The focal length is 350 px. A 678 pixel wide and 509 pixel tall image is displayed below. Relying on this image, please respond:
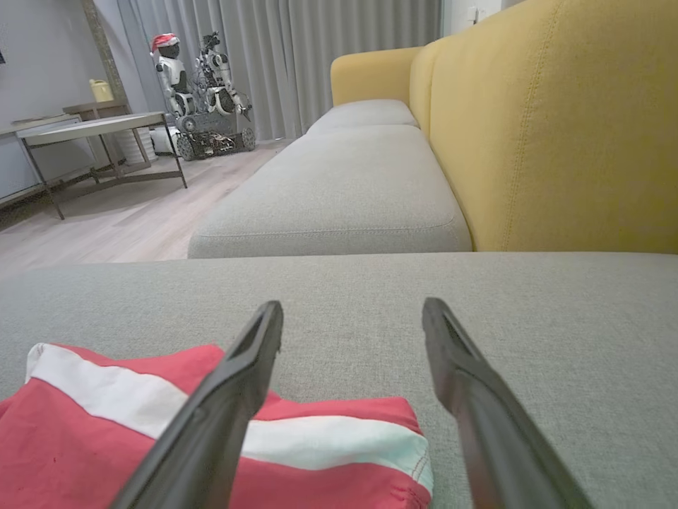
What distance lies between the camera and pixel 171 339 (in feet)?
1.055

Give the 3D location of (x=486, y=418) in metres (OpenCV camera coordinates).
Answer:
(0.030, 0.033, 0.066)

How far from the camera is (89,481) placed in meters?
0.162

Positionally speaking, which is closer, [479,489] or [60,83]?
[479,489]

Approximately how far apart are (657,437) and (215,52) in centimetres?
382.3

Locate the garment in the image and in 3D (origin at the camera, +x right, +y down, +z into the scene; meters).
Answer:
[128, 437], at (-0.109, 0.094, 0.172)

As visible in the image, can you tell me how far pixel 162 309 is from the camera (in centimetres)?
37.2

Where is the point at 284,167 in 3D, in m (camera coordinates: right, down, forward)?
(-0.147, -0.234, 0.971)

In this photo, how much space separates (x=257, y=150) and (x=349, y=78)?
43.18 inches

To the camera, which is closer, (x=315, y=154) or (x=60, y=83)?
(x=315, y=154)

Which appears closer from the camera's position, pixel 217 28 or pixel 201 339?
pixel 201 339

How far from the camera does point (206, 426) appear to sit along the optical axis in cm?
6.5

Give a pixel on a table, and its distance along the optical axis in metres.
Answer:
(101, 131), 1.979 metres

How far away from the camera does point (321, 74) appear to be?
359.6cm

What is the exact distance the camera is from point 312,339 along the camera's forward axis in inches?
11.76

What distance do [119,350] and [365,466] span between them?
26.1 cm

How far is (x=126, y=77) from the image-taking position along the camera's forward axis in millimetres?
3505

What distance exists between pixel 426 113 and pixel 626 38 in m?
1.218

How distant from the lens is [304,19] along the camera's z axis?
133.94 inches
